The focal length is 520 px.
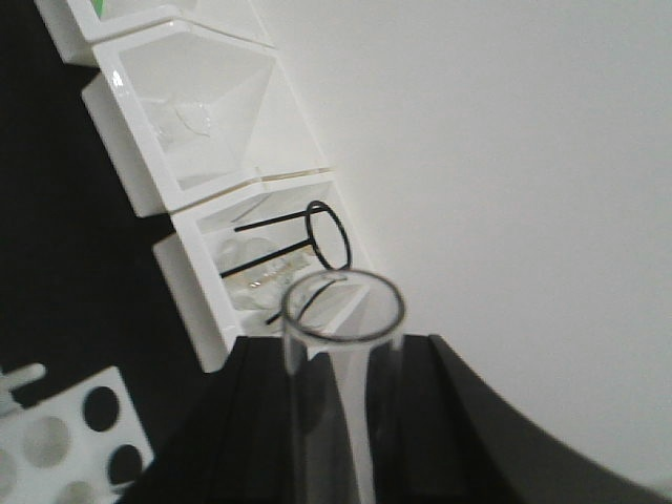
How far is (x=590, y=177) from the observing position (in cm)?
53.8

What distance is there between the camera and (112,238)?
1.552 ft

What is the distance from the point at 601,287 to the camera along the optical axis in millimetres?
552

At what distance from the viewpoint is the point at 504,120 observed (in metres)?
0.56

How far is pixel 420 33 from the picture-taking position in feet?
1.87

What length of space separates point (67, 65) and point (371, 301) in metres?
0.52

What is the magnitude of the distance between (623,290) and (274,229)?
36.9 centimetres

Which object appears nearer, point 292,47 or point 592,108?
point 592,108

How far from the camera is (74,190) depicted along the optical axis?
0.46 metres

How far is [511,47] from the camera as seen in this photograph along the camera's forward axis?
54.2 cm

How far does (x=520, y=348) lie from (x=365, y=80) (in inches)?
13.80

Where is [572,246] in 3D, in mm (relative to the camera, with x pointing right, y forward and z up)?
(251, 554, -11)

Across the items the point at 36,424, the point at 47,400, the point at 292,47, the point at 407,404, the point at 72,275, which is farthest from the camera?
the point at 292,47

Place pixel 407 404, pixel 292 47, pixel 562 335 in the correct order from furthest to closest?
pixel 292 47 > pixel 562 335 > pixel 407 404

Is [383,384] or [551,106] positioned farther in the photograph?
[551,106]

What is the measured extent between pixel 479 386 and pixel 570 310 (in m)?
0.53

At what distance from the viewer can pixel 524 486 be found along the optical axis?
6.4cm

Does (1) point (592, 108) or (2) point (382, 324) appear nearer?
(2) point (382, 324)

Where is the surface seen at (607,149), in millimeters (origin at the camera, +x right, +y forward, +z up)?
(274, 529, 87)

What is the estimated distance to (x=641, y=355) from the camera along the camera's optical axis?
0.55 meters

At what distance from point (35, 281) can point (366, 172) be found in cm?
35.9

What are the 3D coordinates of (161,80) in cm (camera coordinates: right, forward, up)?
(-17.6, 52.8, 15.7)

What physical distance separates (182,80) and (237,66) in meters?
0.07
